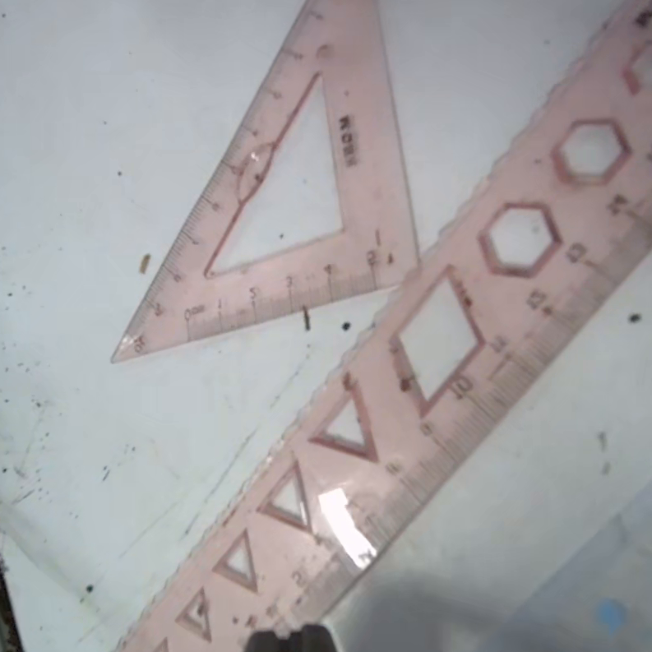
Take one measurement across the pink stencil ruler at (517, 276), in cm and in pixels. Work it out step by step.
Actual size ≈ 3.1 cm
Edges: (454, 220), (578, 330)
Size in the image = √((578 − 454)² + (330 − 220)²) = 166 px
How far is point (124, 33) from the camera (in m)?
0.178
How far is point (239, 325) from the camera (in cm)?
13.6
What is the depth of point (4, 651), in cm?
17.2
